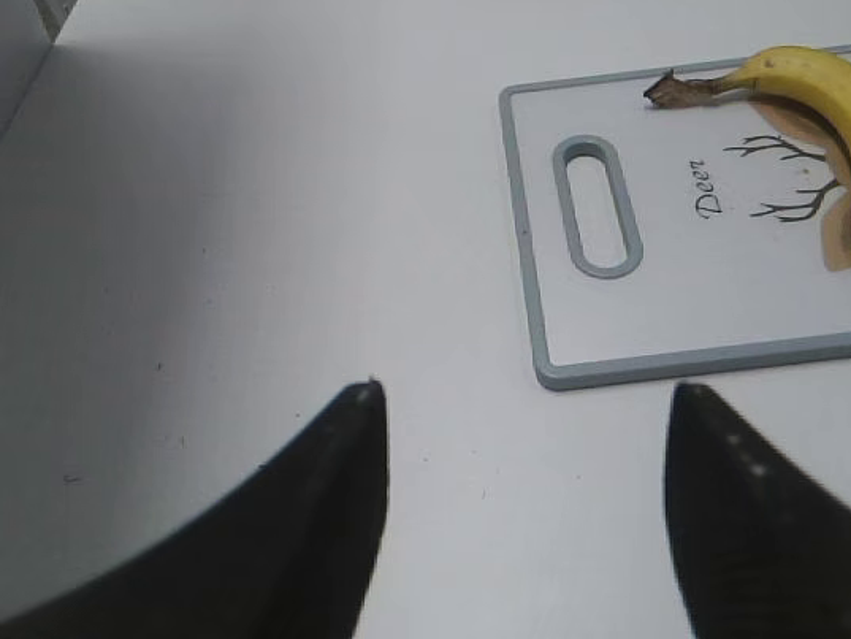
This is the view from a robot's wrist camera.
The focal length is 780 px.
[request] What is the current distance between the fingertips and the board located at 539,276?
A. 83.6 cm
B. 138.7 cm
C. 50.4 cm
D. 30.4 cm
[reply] D
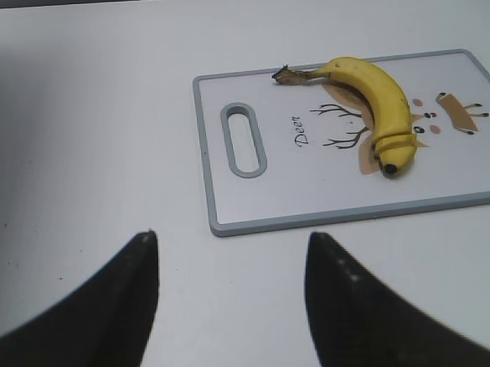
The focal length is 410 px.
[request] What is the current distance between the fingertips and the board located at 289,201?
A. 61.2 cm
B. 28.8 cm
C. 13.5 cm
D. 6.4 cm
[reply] B
